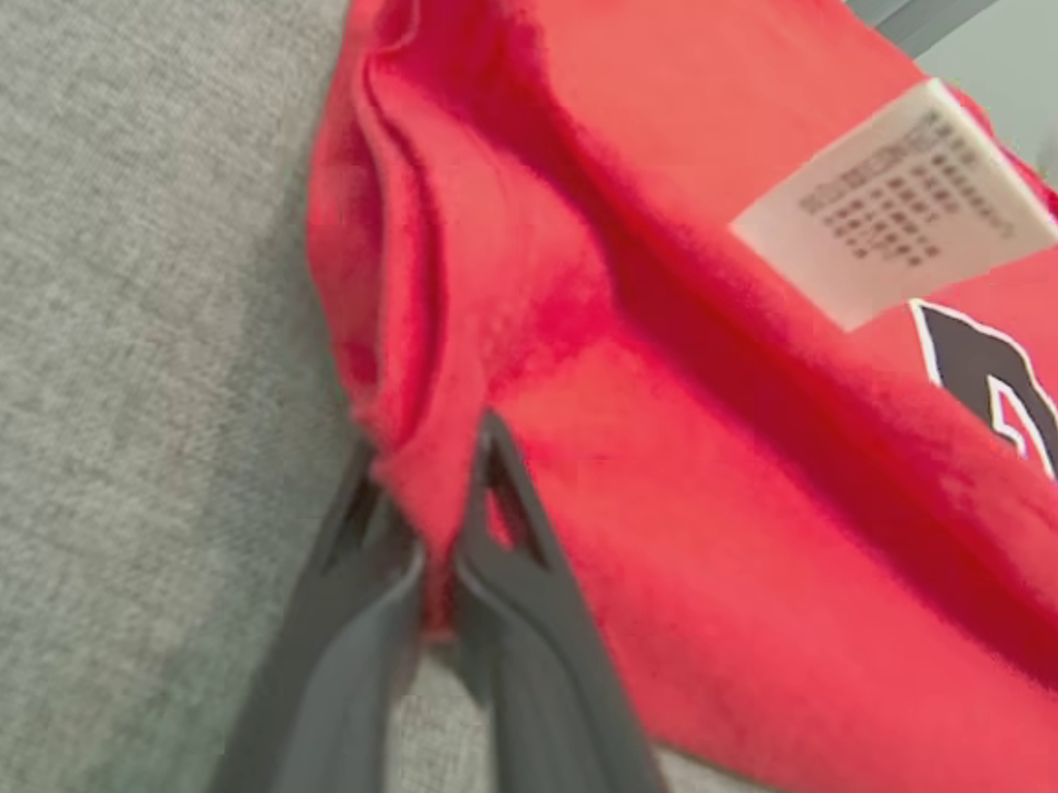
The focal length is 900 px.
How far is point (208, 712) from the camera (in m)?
0.091
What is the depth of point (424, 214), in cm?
11.2
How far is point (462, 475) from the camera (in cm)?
9.1
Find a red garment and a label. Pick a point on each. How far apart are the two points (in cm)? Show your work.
Red garment: pixel (895, 639), depth ≈ 14.4 cm
Label: pixel (904, 210), depth ≈ 11.8 cm
Offset across the image ≈ 6.6 cm
Depth offset = 14.4 − 11.8 = 2.6 cm
Straight-line distance = √(offset across the image² + depth offset²) = √(6.6² + 2.6²) = 7.1 cm
